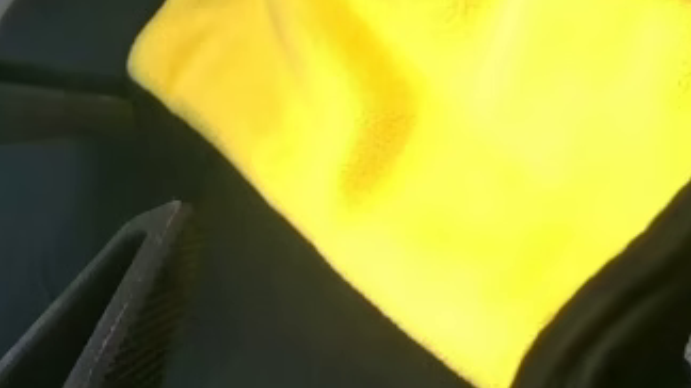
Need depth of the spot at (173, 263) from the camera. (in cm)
11.3 centimeters
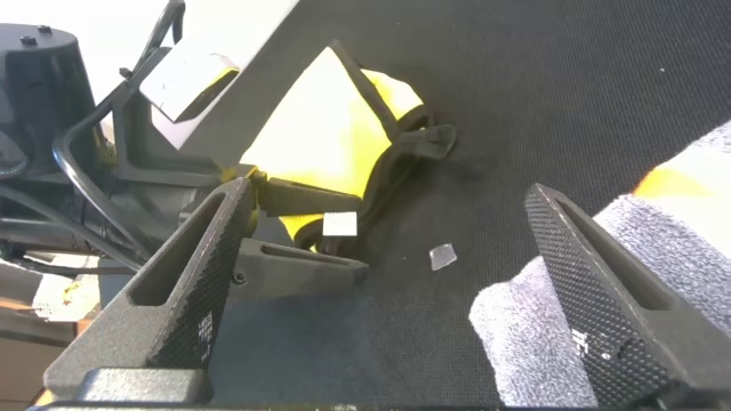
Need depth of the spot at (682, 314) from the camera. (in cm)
7.7 centimeters
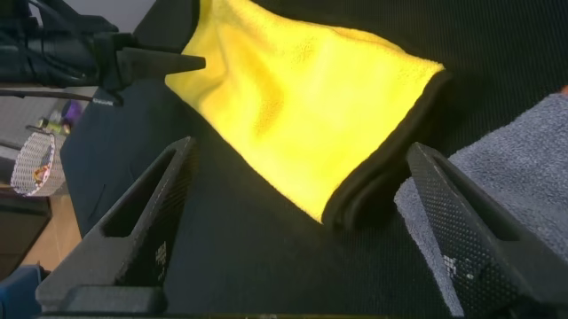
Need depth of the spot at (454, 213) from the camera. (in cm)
8.8 centimeters
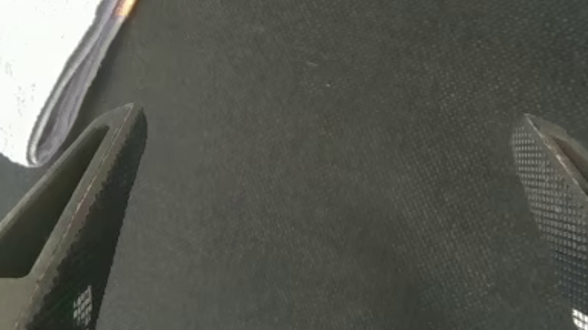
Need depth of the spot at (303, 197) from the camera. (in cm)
20.4 centimeters
